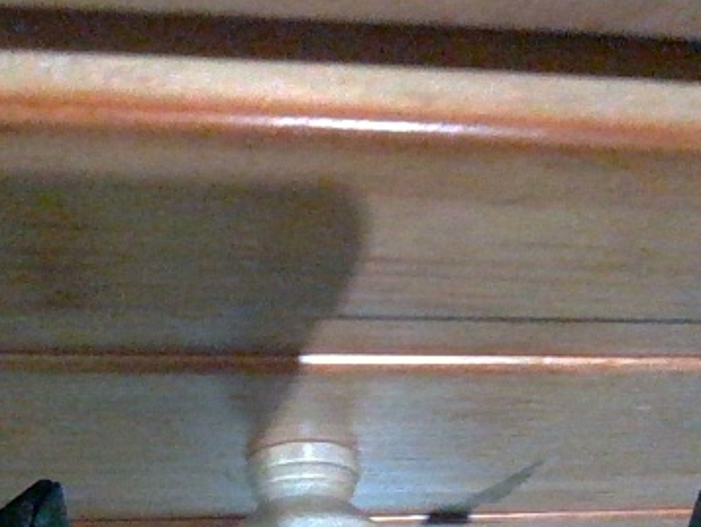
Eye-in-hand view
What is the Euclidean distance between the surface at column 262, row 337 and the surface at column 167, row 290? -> 1.3 cm.
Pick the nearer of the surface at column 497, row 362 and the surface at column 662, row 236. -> The surface at column 662, row 236.
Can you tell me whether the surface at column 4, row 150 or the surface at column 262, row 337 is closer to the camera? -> The surface at column 4, row 150.
